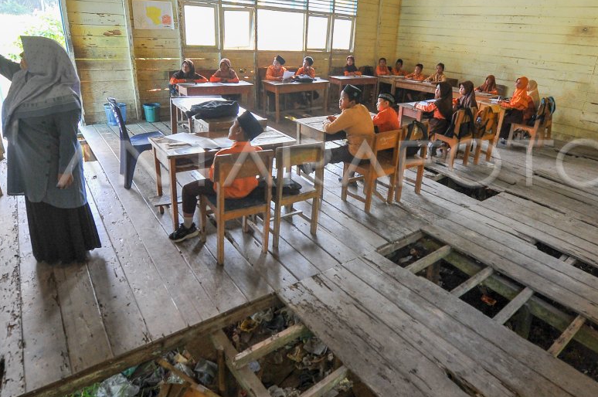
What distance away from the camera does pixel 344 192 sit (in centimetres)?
402

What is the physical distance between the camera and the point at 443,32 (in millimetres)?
8548

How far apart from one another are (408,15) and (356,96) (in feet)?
23.6

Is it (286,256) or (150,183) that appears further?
(150,183)

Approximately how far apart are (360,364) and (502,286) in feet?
4.86

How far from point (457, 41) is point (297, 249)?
294 inches

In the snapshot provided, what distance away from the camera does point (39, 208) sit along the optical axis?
9.02ft

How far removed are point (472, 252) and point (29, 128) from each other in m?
3.34

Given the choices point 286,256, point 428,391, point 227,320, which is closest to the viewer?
point 428,391

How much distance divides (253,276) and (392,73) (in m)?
7.86

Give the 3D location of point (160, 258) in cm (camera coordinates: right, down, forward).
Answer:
(-104, 44, 308)

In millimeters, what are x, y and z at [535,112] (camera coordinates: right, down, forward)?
(3920, -1431, 5843)

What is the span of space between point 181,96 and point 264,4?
2.98 metres

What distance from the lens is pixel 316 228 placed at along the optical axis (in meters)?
3.45

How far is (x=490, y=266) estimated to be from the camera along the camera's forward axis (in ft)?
9.95

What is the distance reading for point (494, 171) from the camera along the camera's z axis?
5033mm

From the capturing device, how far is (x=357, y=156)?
3688 millimetres

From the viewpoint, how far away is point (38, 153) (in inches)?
99.2

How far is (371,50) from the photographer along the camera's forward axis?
31.3ft

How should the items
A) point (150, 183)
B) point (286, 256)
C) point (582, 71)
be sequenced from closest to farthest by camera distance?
point (286, 256)
point (150, 183)
point (582, 71)

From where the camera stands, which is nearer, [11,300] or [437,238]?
[11,300]

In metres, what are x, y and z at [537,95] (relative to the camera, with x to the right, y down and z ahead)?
(4.34, -1.88, 6.37)

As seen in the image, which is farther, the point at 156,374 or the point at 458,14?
the point at 458,14
